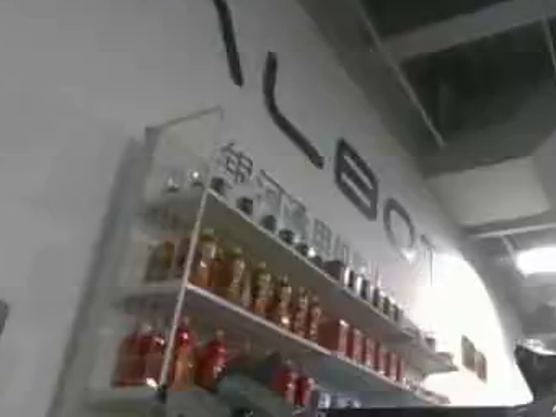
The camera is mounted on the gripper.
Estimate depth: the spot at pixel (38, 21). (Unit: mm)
1643 millimetres
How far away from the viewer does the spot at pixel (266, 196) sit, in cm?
226 centimetres
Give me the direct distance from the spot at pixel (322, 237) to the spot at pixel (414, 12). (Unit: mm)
1286 millimetres
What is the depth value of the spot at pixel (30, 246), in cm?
151 centimetres
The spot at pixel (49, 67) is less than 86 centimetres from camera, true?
Nope
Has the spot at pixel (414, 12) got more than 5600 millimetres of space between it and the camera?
Nope
